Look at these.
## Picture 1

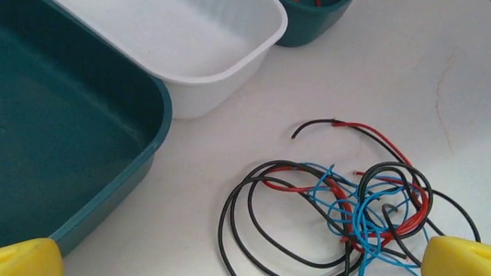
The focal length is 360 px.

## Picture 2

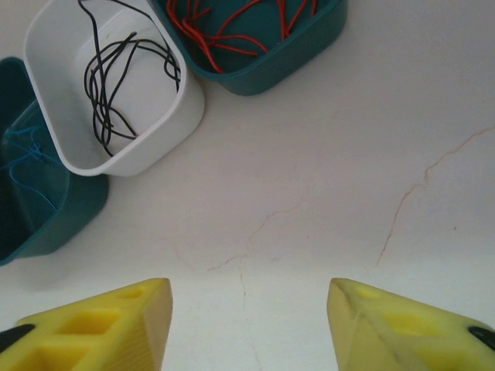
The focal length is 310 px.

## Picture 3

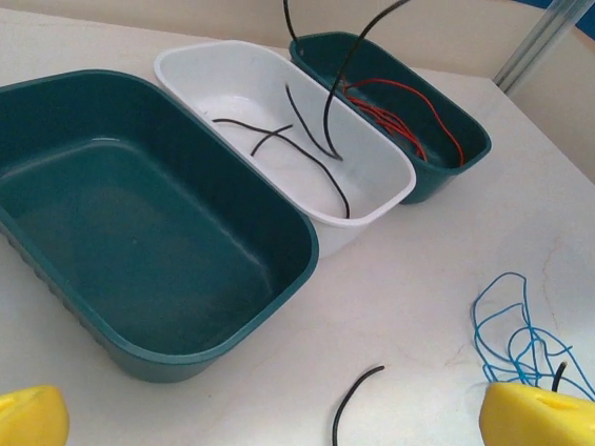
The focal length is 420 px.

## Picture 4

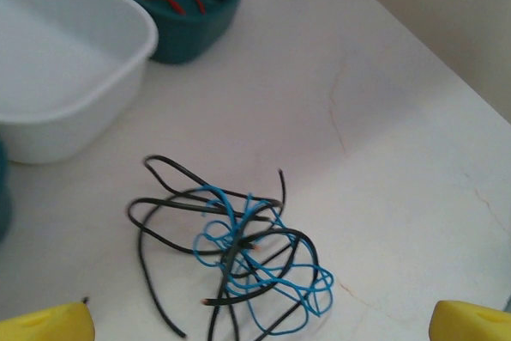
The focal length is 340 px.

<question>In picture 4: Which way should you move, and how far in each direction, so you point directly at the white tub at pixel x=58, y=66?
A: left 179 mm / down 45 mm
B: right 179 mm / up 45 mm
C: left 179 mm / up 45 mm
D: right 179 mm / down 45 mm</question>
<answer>C</answer>
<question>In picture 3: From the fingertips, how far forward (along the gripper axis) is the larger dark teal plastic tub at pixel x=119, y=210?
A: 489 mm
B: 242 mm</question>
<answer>B</answer>
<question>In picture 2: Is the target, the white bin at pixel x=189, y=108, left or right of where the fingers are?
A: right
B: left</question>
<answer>B</answer>
